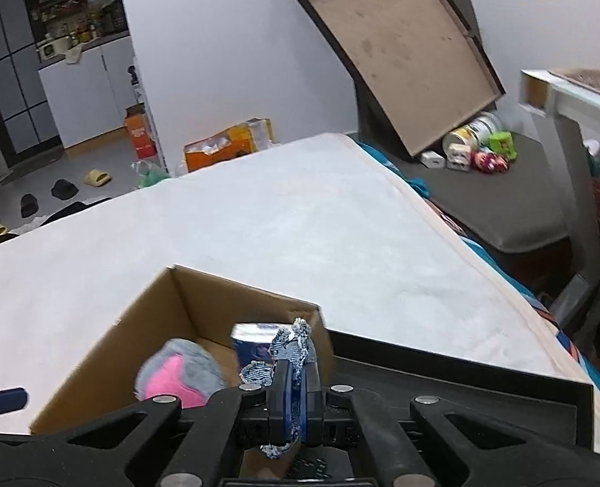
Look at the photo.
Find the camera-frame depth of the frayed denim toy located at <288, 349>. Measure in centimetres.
Around 12.8cm
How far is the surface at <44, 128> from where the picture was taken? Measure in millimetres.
Around 2648mm
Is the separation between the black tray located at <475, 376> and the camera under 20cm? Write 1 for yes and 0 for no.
0
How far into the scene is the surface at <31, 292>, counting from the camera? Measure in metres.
Around 0.523m
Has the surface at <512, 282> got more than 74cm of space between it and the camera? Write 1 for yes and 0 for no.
0
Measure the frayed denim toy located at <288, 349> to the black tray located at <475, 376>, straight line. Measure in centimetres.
Around 24.5cm
